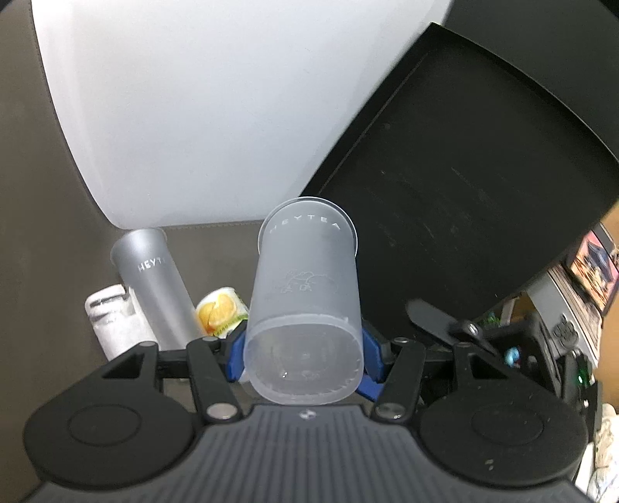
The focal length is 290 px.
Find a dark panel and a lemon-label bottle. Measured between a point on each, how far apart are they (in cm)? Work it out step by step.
Dark panel: pixel (484, 163), depth ≈ 27.6 cm
Lemon-label bottle: pixel (223, 310), depth ≈ 31.8 cm
Difference across the image ≈ 34.8 cm
Depth difference = 31.8 − 27.6 = 4.2 cm
Distance = √(difference across the image² + depth difference²) = √(34.8² + 4.2²) = 35.1 cm
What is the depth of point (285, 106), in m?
0.37
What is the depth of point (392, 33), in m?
0.30
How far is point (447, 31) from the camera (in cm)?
27.3
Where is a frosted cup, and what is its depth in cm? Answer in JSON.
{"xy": [306, 294], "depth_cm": 11.5}
